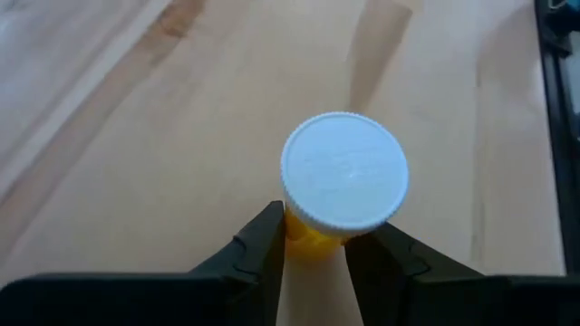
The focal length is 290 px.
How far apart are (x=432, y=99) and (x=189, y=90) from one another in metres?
0.14

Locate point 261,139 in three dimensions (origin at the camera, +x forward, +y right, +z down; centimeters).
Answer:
(13.4, -1.4, -1.2)

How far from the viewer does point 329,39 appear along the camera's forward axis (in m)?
0.17

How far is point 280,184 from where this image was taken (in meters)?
0.13

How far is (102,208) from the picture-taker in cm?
10.4

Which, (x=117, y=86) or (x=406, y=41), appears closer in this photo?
(x=117, y=86)

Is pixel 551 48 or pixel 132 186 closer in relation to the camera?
pixel 132 186

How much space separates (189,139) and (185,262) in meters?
0.05

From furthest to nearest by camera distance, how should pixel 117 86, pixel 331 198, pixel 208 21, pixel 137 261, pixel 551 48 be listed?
pixel 551 48 > pixel 208 21 > pixel 117 86 > pixel 137 261 > pixel 331 198

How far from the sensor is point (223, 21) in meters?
0.15

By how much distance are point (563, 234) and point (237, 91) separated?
19.3 cm

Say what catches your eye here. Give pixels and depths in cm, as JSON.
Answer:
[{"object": "white cap", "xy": [344, 170], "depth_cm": 6.6}]

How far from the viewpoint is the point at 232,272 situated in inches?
2.30

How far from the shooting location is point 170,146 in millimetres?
120

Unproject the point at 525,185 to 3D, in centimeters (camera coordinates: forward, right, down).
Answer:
(17.0, 13.6, 1.2)

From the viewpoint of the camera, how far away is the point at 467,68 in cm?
19.9

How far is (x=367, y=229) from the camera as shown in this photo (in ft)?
0.20

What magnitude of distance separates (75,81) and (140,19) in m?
0.04
